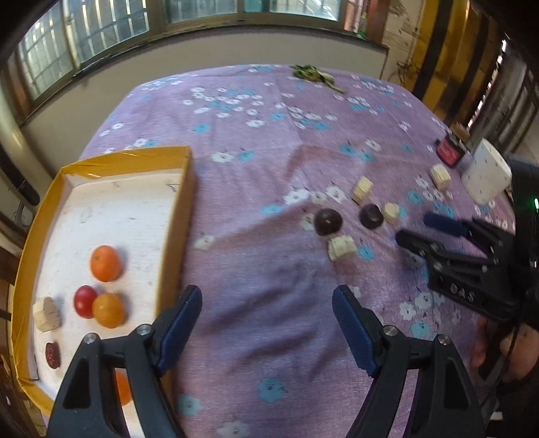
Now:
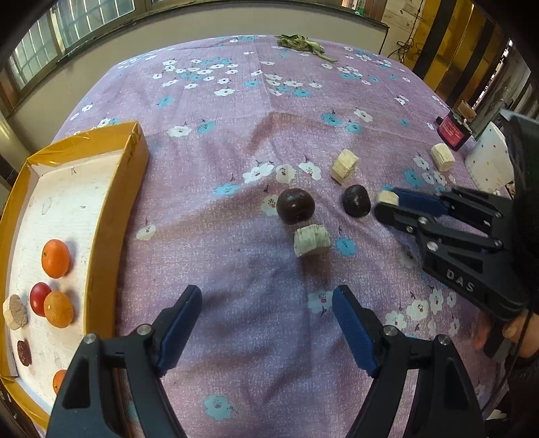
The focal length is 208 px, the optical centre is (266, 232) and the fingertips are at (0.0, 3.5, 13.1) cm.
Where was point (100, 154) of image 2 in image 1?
[147, 172]
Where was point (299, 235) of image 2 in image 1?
[333, 243]
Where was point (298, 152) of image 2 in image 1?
[325, 179]
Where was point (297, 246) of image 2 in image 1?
[332, 251]
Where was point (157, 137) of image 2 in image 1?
[200, 161]
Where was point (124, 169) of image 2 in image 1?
[184, 187]
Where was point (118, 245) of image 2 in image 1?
[179, 252]
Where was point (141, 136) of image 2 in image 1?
[191, 159]
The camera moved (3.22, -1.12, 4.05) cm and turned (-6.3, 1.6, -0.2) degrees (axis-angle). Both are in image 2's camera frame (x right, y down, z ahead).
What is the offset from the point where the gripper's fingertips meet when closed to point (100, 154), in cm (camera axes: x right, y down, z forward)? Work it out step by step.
Same point in image 1: (147, 172)
Lens distortion: too large to triangulate
Depth by eye ≈ 16.8 cm
Right of the camera ≈ -18.9 cm
Down from the camera ≈ -8.8 cm
From the fingertips = (right, down, depth) - fingertips = (-18.9, -8.8, 16.8) - (0.0, 3.5, 13.1) = (-18.9, -12.3, 3.7) cm
Between the fingers? no
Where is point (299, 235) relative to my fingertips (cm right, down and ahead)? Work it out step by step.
Same point in image 1: (333, 243)
Lens distortion: too large to triangulate
Depth by eye ≈ 13.6 cm
Right of the camera = (x - centre x) * depth / focal length = (299 - 266) * 13.6 / 208 = 2.2 cm
Down from the camera = (y - centre y) * depth / focal length = (235 - 232) * 13.6 / 208 = 0.2 cm
From the fingertips = (right, down, depth) - fingertips = (2.2, 0.2, 13.6) - (0.0, 3.5, 13.1) = (2.2, -3.3, 0.5) cm
Between the fingers? no
